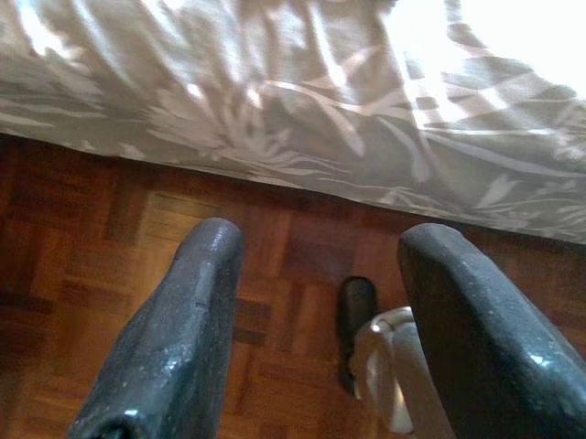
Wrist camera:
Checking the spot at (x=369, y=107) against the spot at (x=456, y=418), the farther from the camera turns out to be the spot at (x=369, y=107).
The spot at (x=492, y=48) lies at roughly 25.8 centimetres from the camera.
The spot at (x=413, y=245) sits 9.7 centimetres from the camera.
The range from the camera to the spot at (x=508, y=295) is 6.5 centimetres.
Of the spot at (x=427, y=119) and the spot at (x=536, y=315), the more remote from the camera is the spot at (x=427, y=119).
